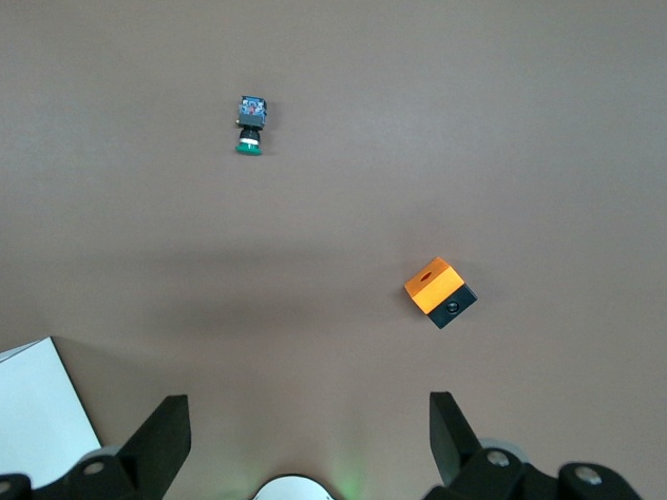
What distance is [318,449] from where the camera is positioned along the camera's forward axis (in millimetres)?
715

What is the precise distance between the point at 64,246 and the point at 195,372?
294 mm

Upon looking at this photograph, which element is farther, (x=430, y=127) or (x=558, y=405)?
(x=558, y=405)

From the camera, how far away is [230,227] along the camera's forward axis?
0.646 m

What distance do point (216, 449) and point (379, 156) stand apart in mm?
575

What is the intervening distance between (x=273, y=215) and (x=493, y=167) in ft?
1.139

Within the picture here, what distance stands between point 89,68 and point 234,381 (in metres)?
0.539

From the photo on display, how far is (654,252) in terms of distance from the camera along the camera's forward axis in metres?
0.643

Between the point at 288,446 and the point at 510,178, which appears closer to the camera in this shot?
the point at 510,178

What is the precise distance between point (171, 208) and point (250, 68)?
0.246 m

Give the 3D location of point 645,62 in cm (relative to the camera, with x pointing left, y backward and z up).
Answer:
(-46.0, -59.3, 27.6)

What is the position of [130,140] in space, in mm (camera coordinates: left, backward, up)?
(310, -624, 167)

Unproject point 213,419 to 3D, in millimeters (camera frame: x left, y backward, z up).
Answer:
(208, -706, -294)

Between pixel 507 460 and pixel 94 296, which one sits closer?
pixel 507 460

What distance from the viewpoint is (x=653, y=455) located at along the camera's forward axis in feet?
2.318

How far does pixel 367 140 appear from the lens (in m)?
0.619

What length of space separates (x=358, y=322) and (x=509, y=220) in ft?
0.949

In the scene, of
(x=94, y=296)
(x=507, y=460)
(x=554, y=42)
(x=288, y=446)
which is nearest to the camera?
(x=507, y=460)

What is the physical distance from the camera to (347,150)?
623mm

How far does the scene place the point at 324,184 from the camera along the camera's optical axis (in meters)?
0.632

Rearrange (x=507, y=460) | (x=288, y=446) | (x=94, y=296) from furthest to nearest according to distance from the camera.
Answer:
1. (x=288, y=446)
2. (x=94, y=296)
3. (x=507, y=460)

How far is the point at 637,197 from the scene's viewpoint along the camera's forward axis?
628mm

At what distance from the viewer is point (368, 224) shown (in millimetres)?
642
